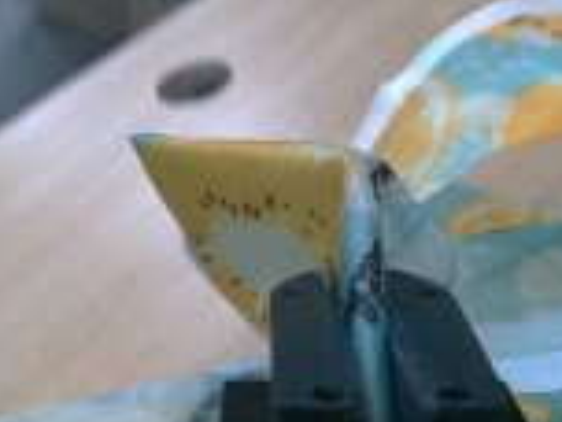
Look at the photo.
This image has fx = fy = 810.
<question>From the camera's point of view, is point [72, 24] or point [537, 194] farther away?</question>
<answer>point [72, 24]</answer>
<question>I want the one farther from the camera, point [390, 64] or point [24, 24].</question>
<answer>point [24, 24]</answer>
<question>What's the depth of point [94, 38] in this frame? In cm, please.</question>
<answer>191</answer>
<question>Going by depth from the camera, is point [223, 49] the nearer one relative to point [68, 16]? Yes or no?</question>
<answer>yes</answer>
<question>Let me check the distance from point [72, 24] to point [68, 16]. In cm, please.</question>
<answer>3</answer>
